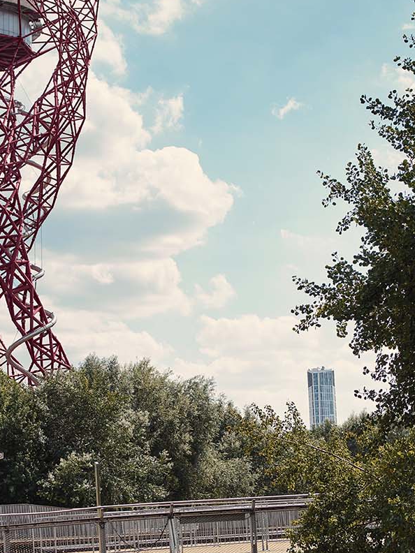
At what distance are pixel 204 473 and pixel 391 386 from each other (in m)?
36.1

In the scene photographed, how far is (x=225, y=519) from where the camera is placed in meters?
26.6

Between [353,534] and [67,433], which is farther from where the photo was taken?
[67,433]

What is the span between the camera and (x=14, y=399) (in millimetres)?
46802

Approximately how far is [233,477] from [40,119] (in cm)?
2528

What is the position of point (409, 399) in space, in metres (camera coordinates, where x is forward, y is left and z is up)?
(12.70, -2.54, -1.55)

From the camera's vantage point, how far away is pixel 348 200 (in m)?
15.4

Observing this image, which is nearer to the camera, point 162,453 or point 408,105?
point 408,105

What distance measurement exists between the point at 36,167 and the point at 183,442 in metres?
21.2

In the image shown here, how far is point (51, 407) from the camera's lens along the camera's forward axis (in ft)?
149

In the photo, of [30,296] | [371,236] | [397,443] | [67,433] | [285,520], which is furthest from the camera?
[30,296]

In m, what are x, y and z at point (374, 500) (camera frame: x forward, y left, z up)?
(17.25, -2.86, -3.85)

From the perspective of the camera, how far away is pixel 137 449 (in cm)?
4407

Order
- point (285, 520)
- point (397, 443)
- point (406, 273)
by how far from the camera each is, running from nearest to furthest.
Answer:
1. point (406, 273)
2. point (397, 443)
3. point (285, 520)

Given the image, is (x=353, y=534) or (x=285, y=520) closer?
(x=353, y=534)

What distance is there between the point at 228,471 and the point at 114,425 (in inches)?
287

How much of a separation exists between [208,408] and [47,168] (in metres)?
19.4

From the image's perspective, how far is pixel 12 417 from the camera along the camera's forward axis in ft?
148

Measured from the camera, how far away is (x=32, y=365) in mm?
61614

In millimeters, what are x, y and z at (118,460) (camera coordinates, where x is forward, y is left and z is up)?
(42877, 3855, -7960)

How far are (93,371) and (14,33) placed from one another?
29887 millimetres

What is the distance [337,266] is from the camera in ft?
47.5

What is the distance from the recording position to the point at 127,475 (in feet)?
140
